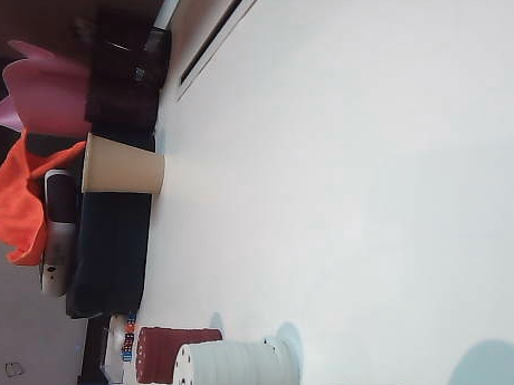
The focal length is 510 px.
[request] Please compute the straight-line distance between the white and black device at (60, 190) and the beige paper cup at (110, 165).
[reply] approx. 148 millimeters
